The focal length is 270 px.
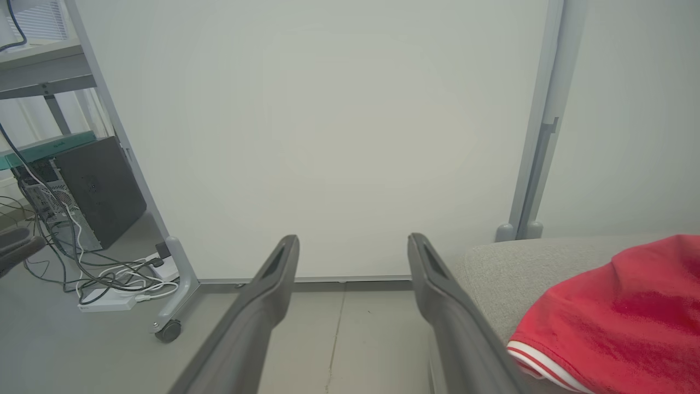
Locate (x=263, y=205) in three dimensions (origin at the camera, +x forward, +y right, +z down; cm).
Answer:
(72.1, -23.4, -3.7)

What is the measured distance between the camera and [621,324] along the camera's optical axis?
215 mm

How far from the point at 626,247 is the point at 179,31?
899 mm

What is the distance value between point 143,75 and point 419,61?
0.609 meters

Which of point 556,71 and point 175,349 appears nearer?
point 556,71

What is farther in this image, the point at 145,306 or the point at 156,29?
the point at 145,306

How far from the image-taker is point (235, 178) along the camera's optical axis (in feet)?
2.258

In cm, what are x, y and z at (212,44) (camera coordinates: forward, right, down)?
(54.7, -29.0, -36.8)

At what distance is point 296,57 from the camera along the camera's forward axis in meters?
0.553

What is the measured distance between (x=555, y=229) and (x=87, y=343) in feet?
4.538

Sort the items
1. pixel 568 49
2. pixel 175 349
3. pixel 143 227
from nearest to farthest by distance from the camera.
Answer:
pixel 568 49 → pixel 175 349 → pixel 143 227

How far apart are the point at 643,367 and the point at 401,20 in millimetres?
609

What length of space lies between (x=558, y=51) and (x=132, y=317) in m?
1.351

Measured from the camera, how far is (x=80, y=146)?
1.236 metres

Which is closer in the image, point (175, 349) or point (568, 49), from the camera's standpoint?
point (568, 49)

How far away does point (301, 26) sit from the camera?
52.6cm

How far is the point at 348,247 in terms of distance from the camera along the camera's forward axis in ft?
2.530

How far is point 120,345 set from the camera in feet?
2.445

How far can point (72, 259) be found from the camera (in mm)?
1158

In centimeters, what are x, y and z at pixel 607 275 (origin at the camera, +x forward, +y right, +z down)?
(25.1, 25.0, 5.5)

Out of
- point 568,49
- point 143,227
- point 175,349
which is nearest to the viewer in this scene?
point 568,49

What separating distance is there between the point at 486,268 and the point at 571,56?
19.29 inches

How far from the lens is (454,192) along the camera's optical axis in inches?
26.57
